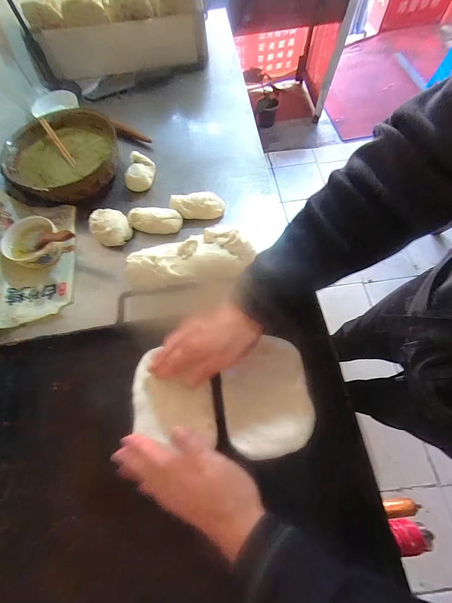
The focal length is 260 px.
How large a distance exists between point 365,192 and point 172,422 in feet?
1.157

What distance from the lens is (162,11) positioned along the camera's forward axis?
0.769 meters

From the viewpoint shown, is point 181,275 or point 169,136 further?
point 169,136

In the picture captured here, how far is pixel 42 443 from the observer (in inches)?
16.08

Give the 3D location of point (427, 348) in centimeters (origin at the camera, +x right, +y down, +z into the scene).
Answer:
(26.5, 6.1, 34.2)

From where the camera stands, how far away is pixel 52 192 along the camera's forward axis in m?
0.613

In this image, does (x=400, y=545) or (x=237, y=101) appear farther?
(x=237, y=101)

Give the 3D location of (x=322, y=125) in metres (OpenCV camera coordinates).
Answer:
(0.744, -1.366, 2.018)

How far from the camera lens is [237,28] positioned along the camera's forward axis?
162.2 centimetres

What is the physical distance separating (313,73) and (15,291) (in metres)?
2.746

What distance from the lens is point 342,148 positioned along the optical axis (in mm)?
1861

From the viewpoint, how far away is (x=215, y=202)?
1.855ft

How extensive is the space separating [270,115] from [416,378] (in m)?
2.143

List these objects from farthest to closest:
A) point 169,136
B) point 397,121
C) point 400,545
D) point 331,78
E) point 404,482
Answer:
point 331,78
point 404,482
point 169,136
point 400,545
point 397,121

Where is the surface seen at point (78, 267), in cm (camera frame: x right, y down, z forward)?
(-35.0, -8.0, 61.7)

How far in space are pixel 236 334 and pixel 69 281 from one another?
1.432 feet

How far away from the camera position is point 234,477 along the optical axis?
0.868 feet

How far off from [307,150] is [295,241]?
6.620 feet

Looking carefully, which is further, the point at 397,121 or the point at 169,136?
the point at 169,136

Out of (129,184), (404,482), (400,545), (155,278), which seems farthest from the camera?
(404,482)

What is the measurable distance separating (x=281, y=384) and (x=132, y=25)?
3.454ft

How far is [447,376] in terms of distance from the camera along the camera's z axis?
315 mm

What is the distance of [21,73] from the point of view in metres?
0.677
